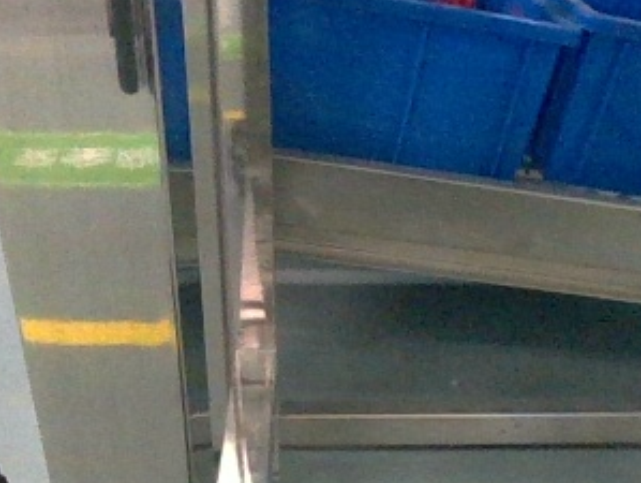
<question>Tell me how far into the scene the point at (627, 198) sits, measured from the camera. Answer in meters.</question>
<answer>0.891 m</answer>
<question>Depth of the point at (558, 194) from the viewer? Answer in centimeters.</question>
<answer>86.4 cm</answer>
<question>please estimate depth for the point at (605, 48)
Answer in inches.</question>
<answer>32.8 in</answer>
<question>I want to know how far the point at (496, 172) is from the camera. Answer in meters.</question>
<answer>0.889 m</answer>
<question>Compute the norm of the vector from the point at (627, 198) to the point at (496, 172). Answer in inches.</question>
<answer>5.4 in</answer>
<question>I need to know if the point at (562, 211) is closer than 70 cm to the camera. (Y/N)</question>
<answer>N</answer>
